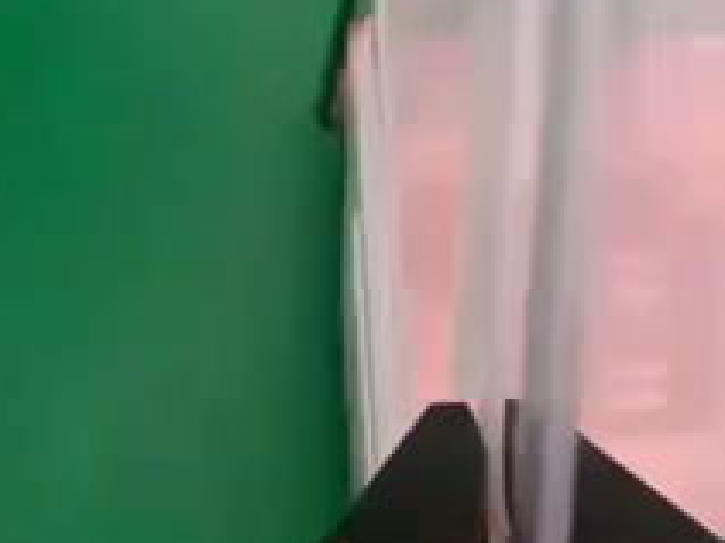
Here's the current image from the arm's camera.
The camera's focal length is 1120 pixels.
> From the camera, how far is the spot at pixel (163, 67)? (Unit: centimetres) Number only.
32.7
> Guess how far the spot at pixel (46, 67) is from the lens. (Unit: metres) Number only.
0.322
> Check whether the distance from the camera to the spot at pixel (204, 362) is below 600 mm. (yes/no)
Yes
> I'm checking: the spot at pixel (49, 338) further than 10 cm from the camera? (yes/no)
Yes
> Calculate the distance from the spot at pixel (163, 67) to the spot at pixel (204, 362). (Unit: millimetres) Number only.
90
